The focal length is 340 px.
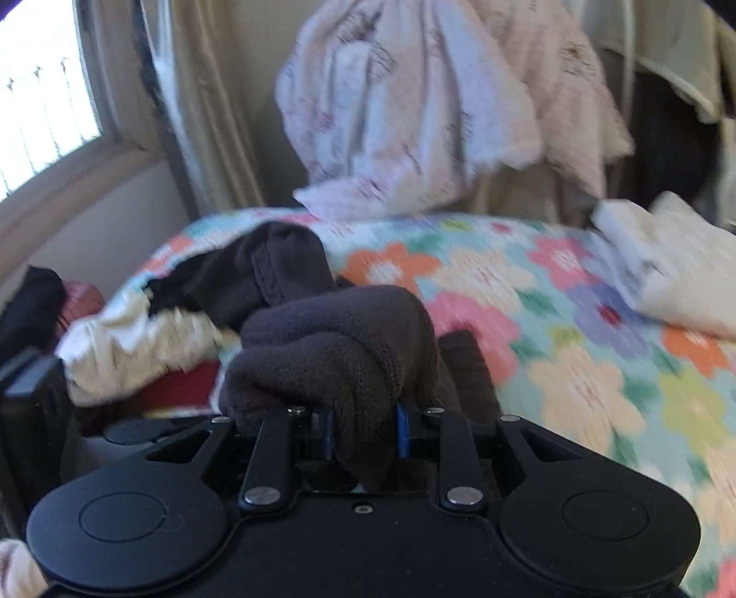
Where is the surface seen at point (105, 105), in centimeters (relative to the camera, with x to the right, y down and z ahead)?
(-86.8, -72.6, 74.0)

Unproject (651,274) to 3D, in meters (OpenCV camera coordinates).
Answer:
(0.437, -0.068, 0.375)

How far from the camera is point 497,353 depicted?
41.9 centimetres

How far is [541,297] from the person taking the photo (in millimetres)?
485

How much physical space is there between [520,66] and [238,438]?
855mm

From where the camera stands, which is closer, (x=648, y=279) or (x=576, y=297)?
(x=648, y=279)

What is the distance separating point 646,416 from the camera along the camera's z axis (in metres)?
0.312

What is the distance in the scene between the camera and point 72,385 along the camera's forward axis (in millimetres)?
344

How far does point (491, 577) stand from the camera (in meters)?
0.037

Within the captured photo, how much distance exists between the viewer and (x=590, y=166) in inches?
23.89

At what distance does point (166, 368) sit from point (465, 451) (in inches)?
19.28

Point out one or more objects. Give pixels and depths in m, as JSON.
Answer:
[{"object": "flowery bed", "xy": [575, 368], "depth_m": 0.386}]

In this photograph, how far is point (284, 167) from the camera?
1237 millimetres

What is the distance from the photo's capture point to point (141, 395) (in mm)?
420

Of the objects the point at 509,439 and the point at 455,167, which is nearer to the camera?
the point at 509,439

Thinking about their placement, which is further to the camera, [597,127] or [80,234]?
[80,234]

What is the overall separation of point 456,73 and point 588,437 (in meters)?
0.687

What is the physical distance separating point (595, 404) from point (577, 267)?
292 millimetres
